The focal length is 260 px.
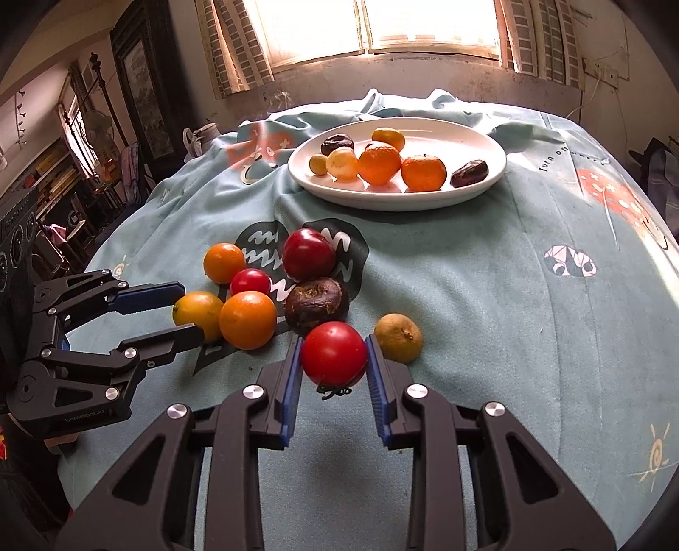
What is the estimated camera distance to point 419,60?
2.392ft

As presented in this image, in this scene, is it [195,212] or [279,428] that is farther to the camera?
[195,212]

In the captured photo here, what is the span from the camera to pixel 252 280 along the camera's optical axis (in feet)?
0.600

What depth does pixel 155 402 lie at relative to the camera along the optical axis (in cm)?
14.5

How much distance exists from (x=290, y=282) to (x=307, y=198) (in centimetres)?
9.7

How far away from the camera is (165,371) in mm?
163

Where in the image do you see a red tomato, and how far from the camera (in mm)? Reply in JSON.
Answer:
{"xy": [333, 354], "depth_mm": 102}

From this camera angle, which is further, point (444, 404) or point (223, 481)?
point (444, 404)

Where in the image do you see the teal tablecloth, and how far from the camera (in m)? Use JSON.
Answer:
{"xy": [487, 339], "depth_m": 0.126}

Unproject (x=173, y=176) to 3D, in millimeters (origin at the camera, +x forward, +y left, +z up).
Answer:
(405, 313, 192)

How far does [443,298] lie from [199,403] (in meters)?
0.173

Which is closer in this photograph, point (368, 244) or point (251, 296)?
point (251, 296)

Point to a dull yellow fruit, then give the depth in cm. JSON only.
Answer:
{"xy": [399, 338], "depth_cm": 12.9}

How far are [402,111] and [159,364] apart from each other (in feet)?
1.477

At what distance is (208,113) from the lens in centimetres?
123.6

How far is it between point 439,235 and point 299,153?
8.32 inches

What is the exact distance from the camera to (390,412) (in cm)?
7.2

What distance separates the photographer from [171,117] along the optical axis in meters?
1.083

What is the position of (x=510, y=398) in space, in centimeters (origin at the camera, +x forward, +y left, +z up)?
(9.9, -8.7, -6.1)

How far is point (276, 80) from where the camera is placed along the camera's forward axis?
98.5cm
